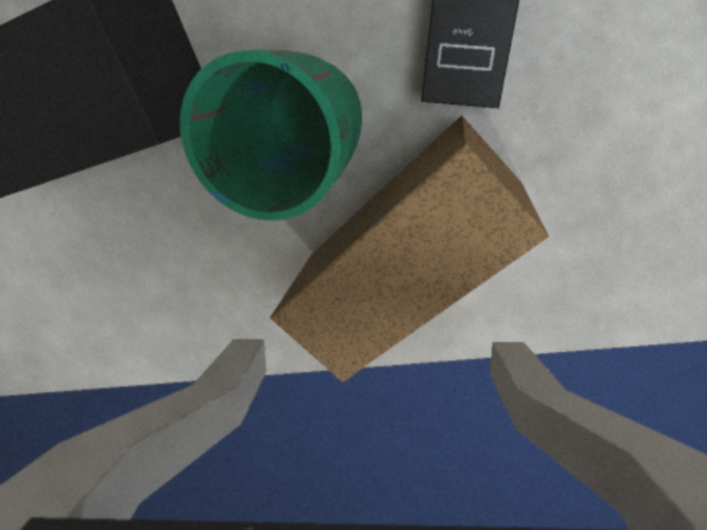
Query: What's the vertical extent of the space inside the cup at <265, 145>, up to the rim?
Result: 6.4 cm.
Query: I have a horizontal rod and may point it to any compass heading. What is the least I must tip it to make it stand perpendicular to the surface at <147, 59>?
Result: 0 degrees.
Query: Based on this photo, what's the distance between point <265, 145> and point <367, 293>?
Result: 8.4 cm.
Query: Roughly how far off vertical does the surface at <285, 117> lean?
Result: 90 degrees.
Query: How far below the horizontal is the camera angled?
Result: 61 degrees.
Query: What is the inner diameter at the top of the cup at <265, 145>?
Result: 4.9 cm.
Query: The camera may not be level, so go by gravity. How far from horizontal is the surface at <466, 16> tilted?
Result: 0 degrees.
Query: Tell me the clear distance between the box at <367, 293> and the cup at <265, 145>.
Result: 1.9 cm.
